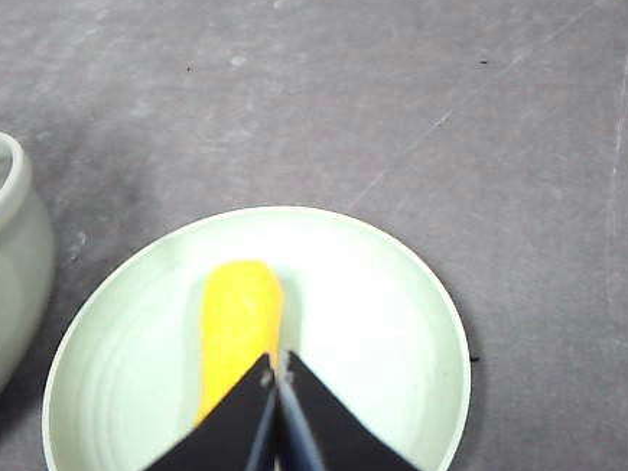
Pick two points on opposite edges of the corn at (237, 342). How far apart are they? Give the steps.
True size ≈ 3.7 cm
Opposite edges: (199, 341), (277, 344)
Apparent size = √((277 - 199)² + (344 - 341)²) = 78 px
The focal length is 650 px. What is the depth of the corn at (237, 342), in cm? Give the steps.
Distance = focal length · true size / apparent size = 650 · 3.7 / 78 = 30.8 cm
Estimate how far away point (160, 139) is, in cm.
47.1
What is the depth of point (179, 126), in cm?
47.7
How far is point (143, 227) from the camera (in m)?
0.415
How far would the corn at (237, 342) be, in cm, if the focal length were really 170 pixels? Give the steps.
Distance = focal length · true size / apparent size = 170 · 3.7 / 78 = 8.1 cm
